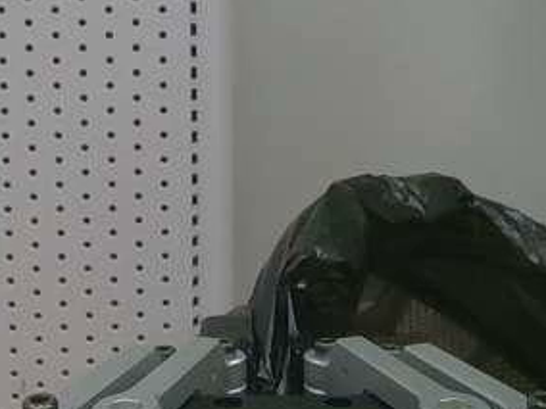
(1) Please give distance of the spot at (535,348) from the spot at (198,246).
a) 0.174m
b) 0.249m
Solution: b
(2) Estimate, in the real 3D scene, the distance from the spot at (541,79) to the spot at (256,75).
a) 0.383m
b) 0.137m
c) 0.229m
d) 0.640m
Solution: a
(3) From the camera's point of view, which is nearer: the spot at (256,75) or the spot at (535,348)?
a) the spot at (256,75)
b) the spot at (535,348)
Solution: b
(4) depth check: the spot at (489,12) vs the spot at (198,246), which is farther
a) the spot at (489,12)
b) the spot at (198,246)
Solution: a
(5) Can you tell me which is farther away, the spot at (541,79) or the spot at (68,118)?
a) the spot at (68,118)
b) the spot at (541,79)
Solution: b
